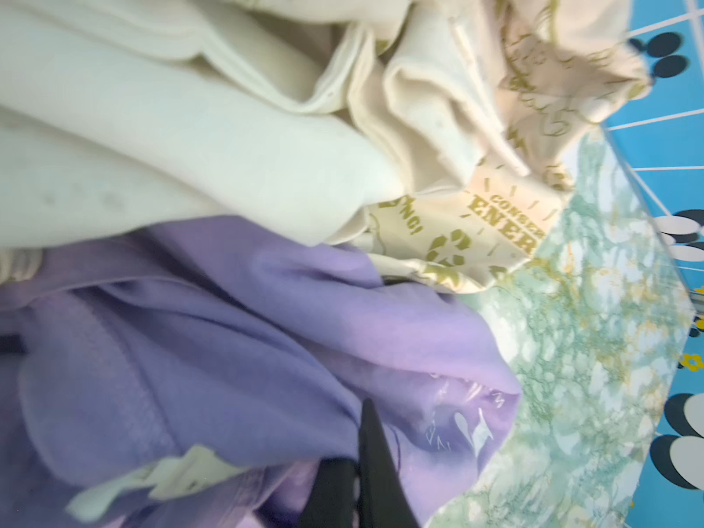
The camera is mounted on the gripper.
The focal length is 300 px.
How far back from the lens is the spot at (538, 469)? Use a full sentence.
The camera sees the spot at (538, 469) at a depth of 36.6 cm.
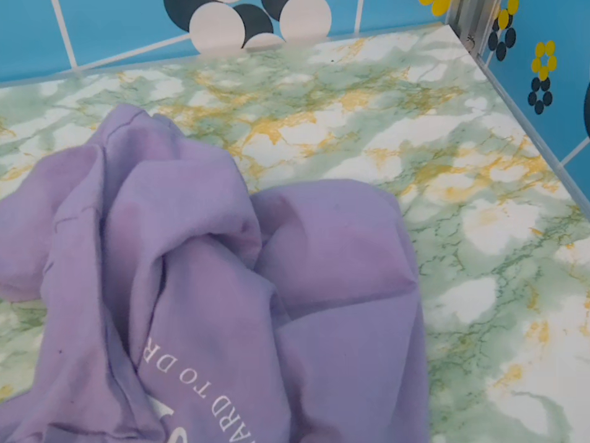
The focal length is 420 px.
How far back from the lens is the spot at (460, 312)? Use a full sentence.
The camera sees the spot at (460, 312) at a depth of 24.4 cm.
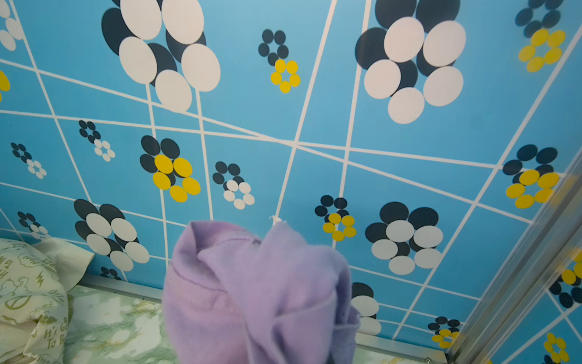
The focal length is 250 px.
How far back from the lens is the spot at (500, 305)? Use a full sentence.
The camera sees the spot at (500, 305) at a depth of 38.9 cm.
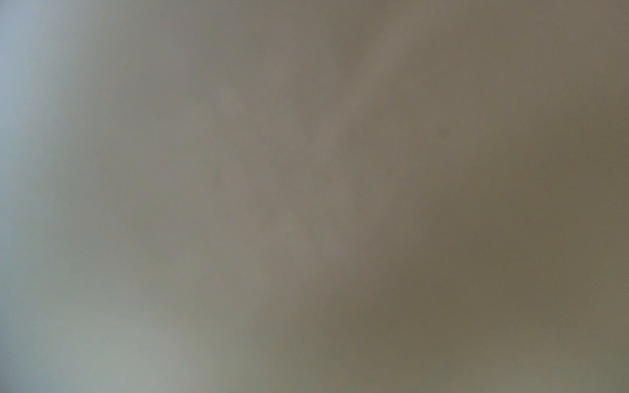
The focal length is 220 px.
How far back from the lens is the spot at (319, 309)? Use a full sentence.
The camera sees the spot at (319, 309) at a depth of 5.3 cm.
